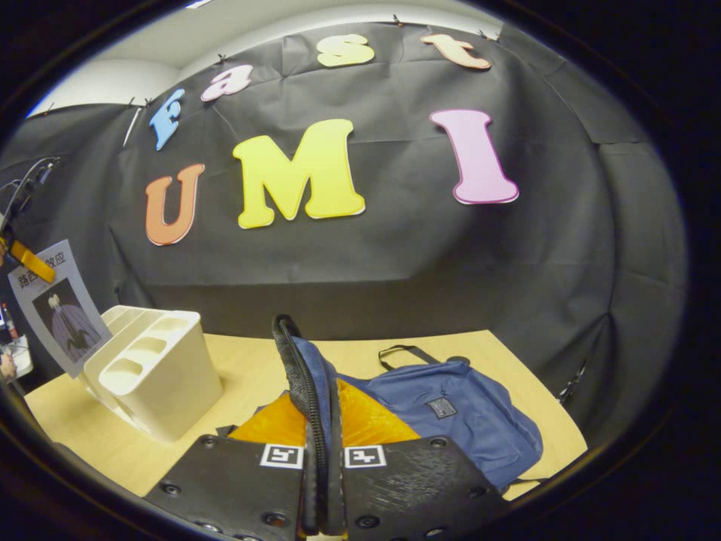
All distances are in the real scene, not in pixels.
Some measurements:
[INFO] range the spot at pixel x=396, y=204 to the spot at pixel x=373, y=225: 84 mm.
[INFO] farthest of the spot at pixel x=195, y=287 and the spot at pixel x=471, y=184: The spot at pixel x=195, y=287.
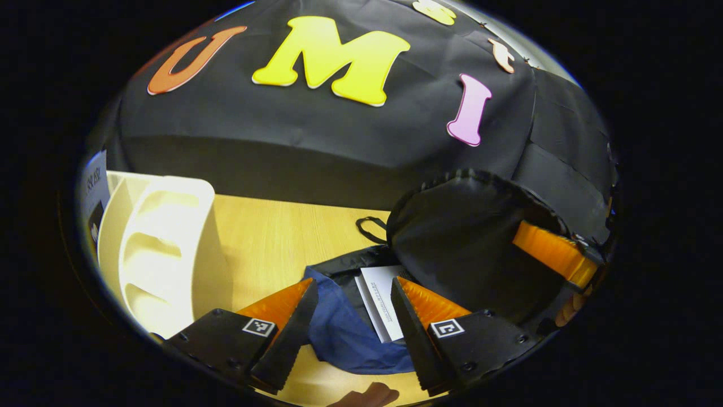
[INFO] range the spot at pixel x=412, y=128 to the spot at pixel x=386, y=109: 99 mm.
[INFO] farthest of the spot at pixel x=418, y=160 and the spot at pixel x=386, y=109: The spot at pixel x=418, y=160.
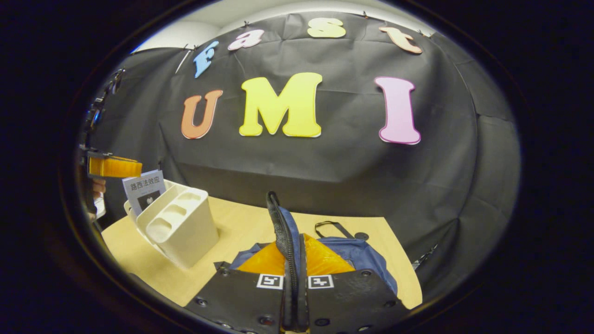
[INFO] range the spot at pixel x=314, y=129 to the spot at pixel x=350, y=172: 231 mm.
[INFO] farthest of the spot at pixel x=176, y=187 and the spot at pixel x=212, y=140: The spot at pixel x=212, y=140.
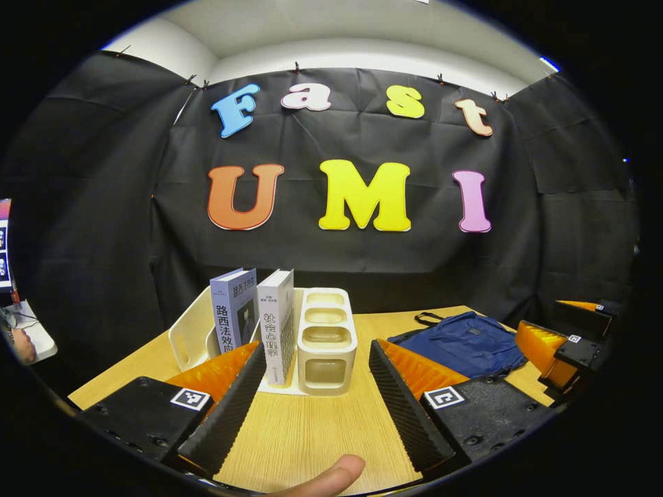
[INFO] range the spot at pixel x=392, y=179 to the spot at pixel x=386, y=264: 353 mm.
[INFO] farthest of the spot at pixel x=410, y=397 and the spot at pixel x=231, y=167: The spot at pixel x=231, y=167.
